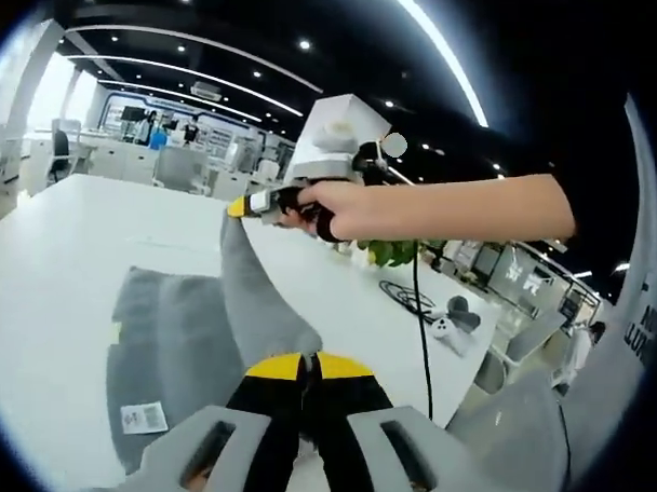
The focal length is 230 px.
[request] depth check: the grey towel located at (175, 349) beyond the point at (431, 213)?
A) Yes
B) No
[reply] A
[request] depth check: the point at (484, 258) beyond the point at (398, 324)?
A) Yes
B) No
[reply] A
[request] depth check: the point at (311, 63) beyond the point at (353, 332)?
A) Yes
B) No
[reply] A
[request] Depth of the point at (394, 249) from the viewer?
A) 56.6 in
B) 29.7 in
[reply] B
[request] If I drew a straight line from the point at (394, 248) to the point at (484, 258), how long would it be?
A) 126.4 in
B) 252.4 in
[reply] B
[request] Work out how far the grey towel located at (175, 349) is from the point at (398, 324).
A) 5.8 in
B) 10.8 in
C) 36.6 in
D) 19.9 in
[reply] D
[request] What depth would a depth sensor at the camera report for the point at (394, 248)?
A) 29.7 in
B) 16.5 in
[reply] A
